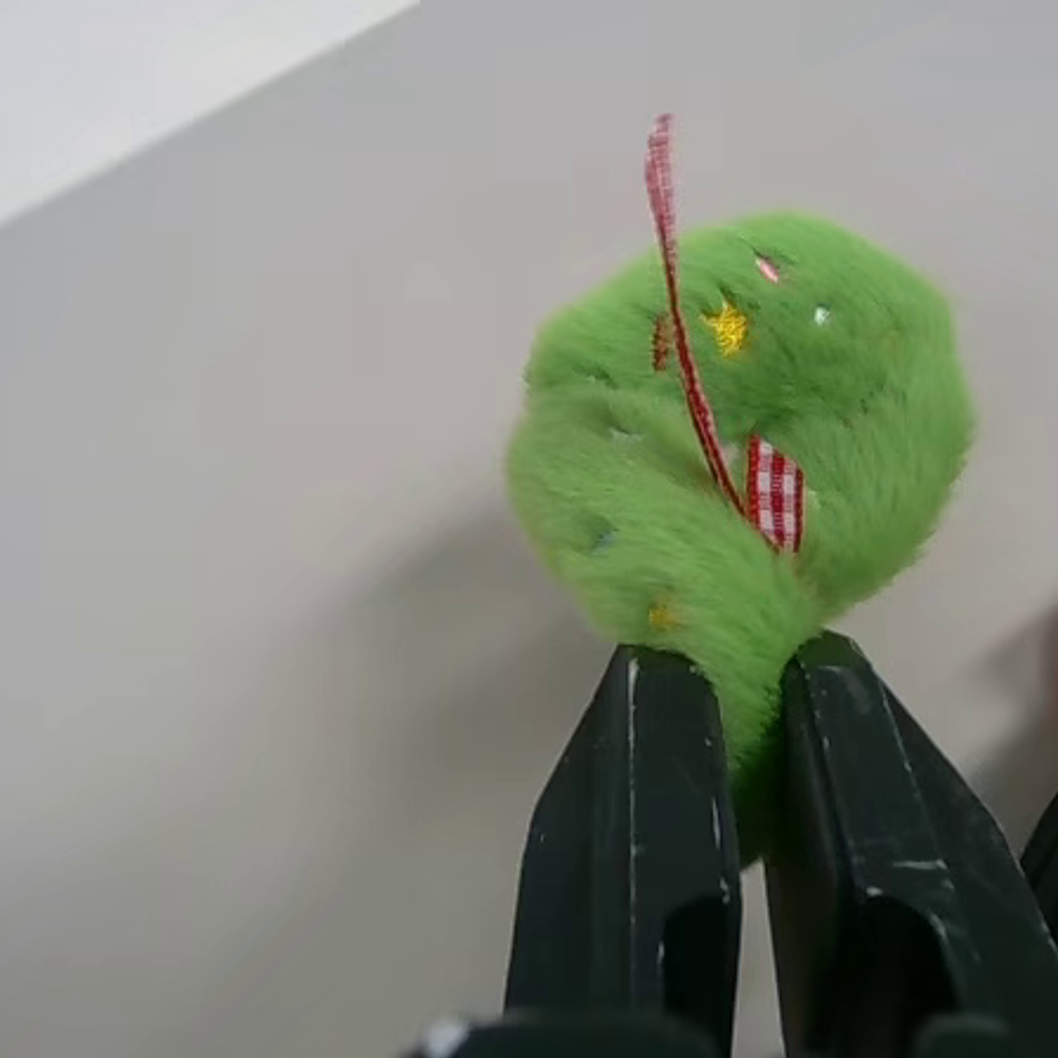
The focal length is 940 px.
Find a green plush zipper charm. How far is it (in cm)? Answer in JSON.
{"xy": [738, 449], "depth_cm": 10.3}
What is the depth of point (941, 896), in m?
0.063
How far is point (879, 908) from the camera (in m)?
0.063
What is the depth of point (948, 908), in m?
0.063
